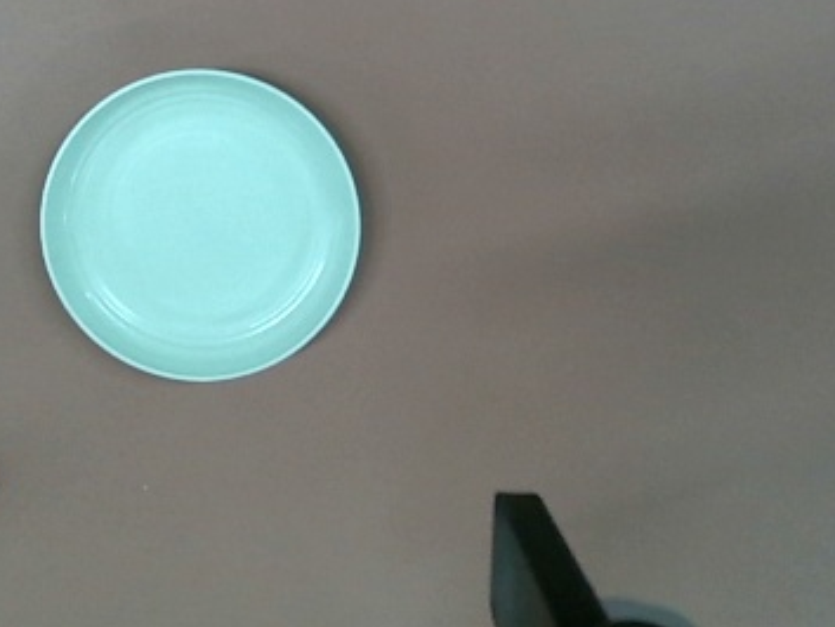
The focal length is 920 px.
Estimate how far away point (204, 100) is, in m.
0.569
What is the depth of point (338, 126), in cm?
58.3
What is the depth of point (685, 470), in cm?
62.0
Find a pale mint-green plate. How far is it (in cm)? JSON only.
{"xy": [201, 210], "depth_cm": 58.5}
